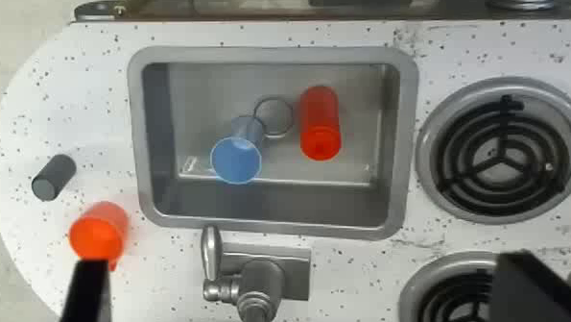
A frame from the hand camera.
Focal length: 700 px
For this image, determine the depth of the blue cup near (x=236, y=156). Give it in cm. ~62.4 cm
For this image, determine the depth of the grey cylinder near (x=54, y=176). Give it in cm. ~65.4 cm
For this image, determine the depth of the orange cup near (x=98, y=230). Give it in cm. ~66.8 cm
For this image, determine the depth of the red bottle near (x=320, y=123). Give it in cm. ~60.2 cm
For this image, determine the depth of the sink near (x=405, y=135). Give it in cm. ~60.8 cm
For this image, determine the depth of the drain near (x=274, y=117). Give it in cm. ~67.0 cm
